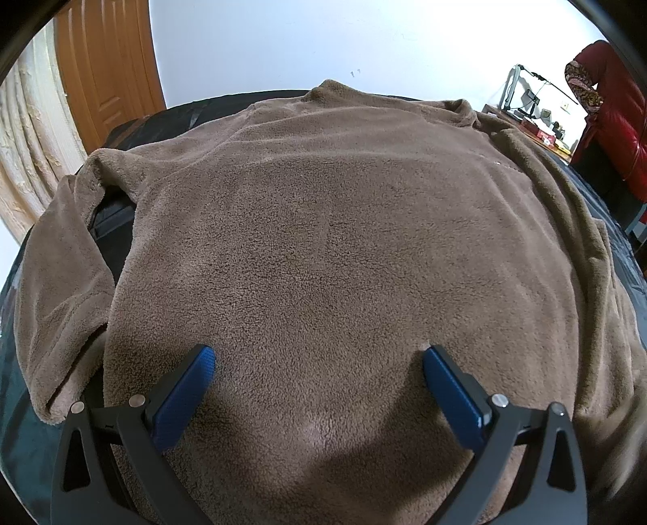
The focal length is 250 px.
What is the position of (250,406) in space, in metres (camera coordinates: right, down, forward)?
(-0.029, 0.057, 0.094)

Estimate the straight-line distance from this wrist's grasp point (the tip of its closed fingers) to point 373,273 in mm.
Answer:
47

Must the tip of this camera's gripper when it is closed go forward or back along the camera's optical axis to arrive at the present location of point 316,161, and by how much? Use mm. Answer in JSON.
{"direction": "forward", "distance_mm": 52}

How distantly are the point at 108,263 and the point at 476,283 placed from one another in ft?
0.84

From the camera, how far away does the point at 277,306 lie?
0.12m

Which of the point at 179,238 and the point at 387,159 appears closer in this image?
the point at 179,238

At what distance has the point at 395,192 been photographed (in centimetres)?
16.5

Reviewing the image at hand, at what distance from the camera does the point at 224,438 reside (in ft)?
0.28

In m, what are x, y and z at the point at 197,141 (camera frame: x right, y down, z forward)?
(-0.132, -0.148, 0.222)

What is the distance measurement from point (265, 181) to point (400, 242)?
103 millimetres

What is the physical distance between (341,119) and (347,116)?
1.5 cm

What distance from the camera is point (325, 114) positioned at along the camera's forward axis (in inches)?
9.58

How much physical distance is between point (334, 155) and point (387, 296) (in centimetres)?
13.0

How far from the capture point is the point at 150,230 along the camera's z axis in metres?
0.14

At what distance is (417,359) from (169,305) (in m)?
0.13

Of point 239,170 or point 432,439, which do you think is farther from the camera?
point 239,170

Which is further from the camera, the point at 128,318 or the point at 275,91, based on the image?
the point at 275,91

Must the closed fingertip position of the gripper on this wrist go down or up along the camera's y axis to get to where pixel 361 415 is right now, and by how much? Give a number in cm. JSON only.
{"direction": "down", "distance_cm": 2.6}

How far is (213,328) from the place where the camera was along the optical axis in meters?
0.11

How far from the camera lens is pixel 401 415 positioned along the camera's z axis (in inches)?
3.65

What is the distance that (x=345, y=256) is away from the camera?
136 millimetres

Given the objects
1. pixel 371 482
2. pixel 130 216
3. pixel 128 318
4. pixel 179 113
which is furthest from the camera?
pixel 179 113

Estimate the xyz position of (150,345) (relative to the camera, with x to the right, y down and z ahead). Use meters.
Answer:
(-0.085, 0.036, 0.101)

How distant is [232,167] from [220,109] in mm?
234

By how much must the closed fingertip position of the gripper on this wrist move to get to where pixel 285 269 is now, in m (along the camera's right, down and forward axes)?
(-0.017, -0.037, 0.001)

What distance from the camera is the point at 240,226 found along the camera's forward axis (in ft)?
0.48

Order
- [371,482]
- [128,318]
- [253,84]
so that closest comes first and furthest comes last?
[371,482], [128,318], [253,84]
